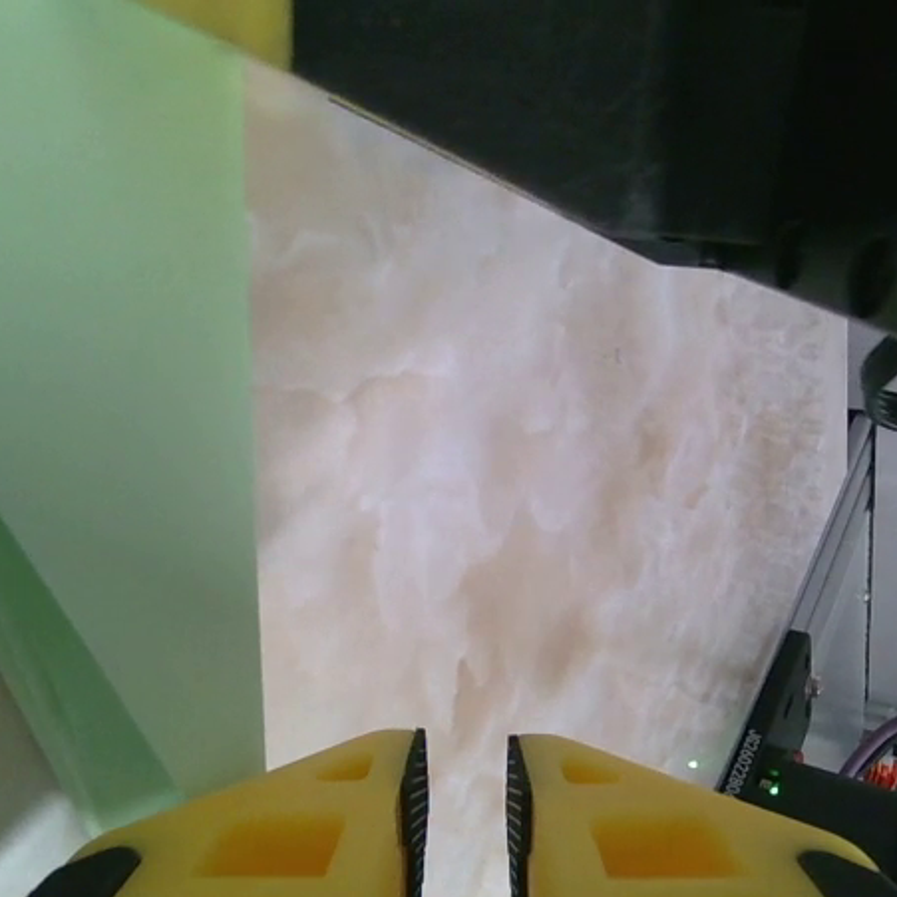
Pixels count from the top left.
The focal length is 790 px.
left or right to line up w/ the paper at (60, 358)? Left, no doubt.
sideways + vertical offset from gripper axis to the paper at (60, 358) Move the gripper 46mm to the left and 46mm up.
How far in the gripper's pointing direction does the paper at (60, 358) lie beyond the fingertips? 16mm or so.
